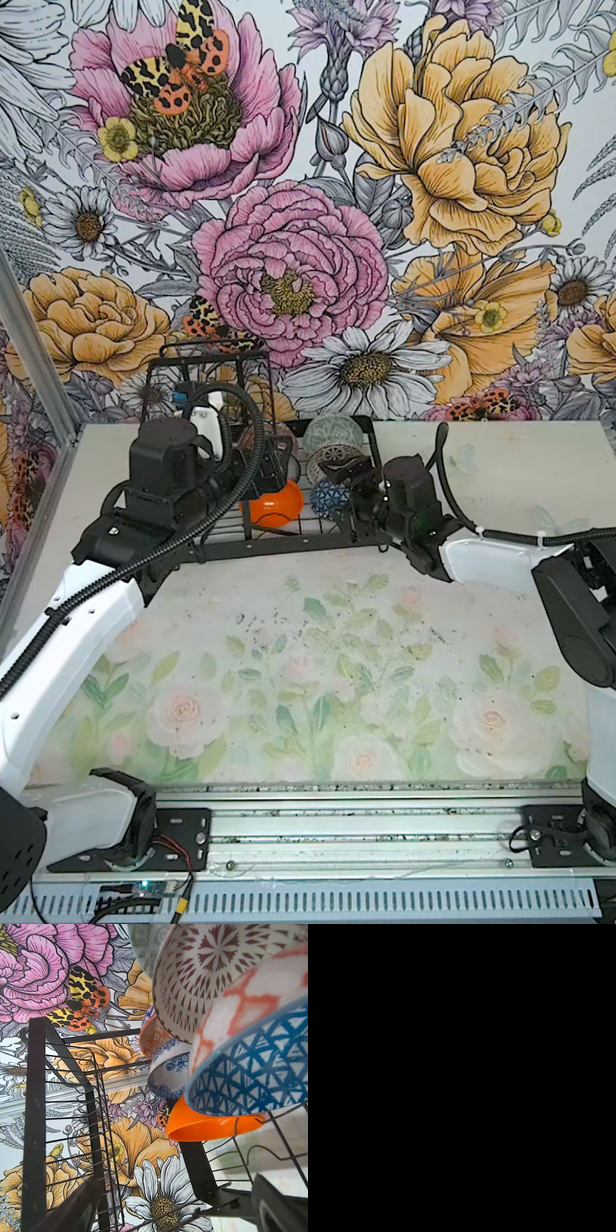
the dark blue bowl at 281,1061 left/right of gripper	Right
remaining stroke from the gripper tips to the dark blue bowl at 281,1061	71mm
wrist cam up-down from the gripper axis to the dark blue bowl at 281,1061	Up 40mm
